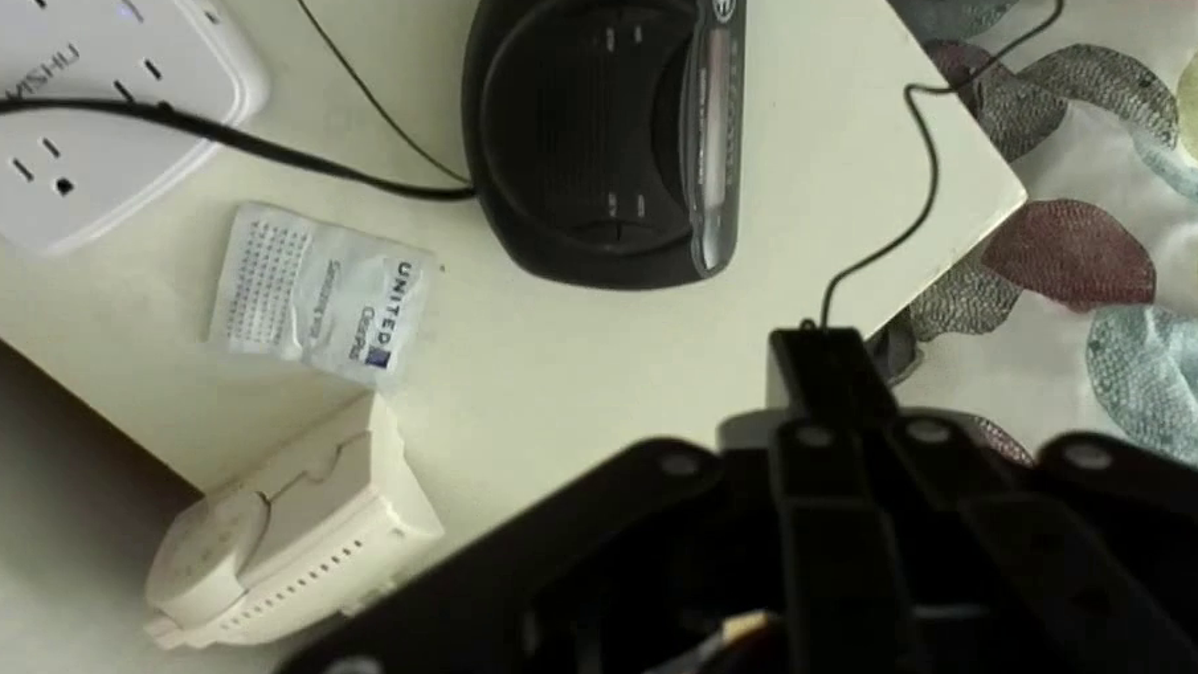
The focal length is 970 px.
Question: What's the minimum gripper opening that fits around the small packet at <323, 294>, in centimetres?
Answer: ~7.8 centimetres

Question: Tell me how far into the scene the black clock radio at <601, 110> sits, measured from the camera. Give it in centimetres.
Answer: ~34.8 centimetres

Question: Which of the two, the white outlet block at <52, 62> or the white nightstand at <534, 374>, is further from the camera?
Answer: the white nightstand

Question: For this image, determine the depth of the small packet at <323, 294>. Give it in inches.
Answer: ~15.4 inches

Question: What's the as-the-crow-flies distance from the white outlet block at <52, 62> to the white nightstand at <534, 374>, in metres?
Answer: ~0.210 metres

